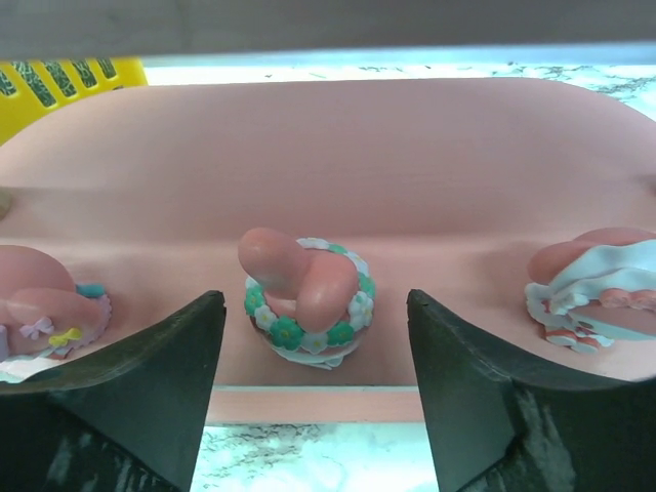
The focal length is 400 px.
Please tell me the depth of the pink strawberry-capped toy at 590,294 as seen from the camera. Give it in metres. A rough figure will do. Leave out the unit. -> 0.13
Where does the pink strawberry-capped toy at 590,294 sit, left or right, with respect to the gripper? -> right
